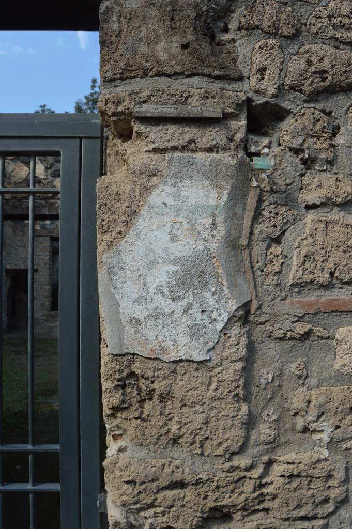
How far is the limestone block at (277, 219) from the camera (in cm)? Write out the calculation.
Edges: (258, 220), (296, 220)
Actual size ≈ 12.3 cm
Size in the image = 296 - 258 = 38 px
Focal length ≈ 400 px
Distance = focal length × actual size / size in the image = 400 × 12.3 / 38 = 129.5 cm
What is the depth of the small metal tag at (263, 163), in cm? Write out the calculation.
Edges: (252, 163), (272, 163)
Actual size ≈ 6.1 cm
Size in the image = 272 - 252 = 20 px
Distance = focal length × actual size / size in the image = 400 × 6.1 / 20 = 122.0 cm
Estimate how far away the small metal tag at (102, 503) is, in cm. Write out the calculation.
Edges: (103, 491), (104, 513)
Actual size ≈ 7.4 cm
Size in the image = √((104 - 103)² + (513 - 491)²) = 22 px
Distance = focal length × actual size / size in the image = 400 × 7.4 / 22 = 134.5 cm
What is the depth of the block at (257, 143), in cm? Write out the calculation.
Edges: (246, 144), (270, 144)
Actual size ≈ 7.9 cm
Size in the image = 270 - 246 = 24 px
Distance = focal length × actual size / size in the image = 400 × 7.9 / 24 = 131.7 cm
